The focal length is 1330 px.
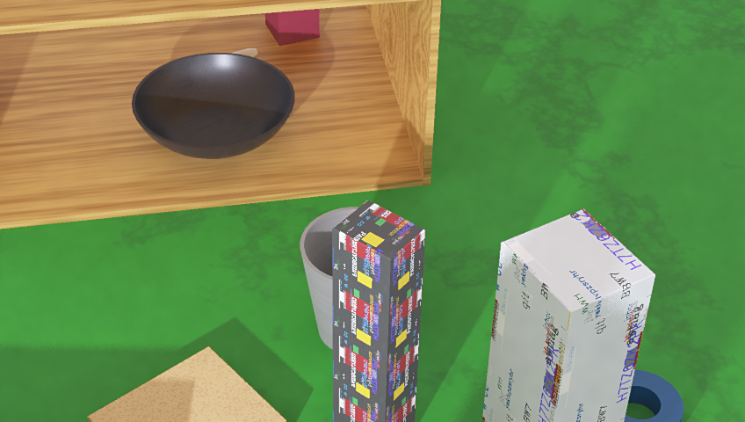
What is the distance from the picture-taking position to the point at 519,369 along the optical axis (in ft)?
2.803

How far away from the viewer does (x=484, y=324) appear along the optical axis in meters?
1.044

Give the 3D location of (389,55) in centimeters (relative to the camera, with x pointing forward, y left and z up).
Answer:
(127.2, -1.6, 14.8)

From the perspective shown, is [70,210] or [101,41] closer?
[70,210]

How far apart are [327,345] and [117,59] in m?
0.431

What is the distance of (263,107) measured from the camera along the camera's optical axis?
1227mm

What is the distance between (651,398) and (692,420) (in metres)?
0.034

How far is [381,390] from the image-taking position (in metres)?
0.893

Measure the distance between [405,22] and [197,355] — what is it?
0.368 meters

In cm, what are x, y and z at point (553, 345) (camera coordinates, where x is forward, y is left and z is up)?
(80.6, -10.9, -8.1)

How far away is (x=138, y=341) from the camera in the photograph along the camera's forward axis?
3.360 ft

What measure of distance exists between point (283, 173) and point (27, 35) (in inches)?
13.40

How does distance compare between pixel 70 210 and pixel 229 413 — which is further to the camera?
pixel 70 210

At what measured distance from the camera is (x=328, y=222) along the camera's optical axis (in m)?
1.009

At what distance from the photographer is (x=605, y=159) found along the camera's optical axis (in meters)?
1.204

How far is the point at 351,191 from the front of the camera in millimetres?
1162

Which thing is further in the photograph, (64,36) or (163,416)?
(64,36)

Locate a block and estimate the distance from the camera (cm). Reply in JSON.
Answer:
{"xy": [293, 25], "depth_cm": 131.3}
